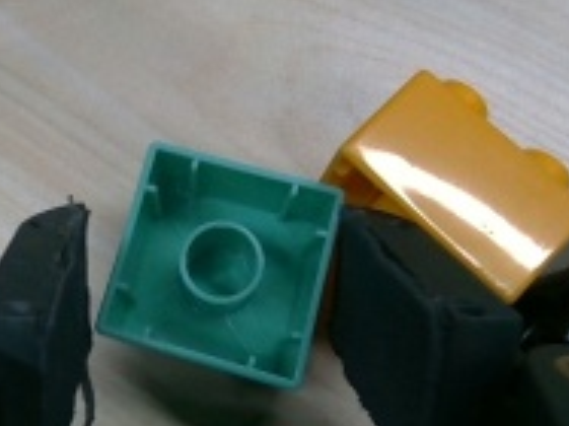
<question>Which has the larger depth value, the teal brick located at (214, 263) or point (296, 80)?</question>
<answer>Point (296, 80)</answer>
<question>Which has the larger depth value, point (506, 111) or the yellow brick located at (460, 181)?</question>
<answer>Point (506, 111)</answer>
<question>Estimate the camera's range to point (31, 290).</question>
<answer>7.1 centimeters</answer>
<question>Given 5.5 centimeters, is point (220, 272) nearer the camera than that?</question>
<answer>No</answer>
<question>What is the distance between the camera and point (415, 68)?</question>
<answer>14.1 centimeters</answer>
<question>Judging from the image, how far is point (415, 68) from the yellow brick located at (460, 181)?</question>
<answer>5.8 centimeters</answer>
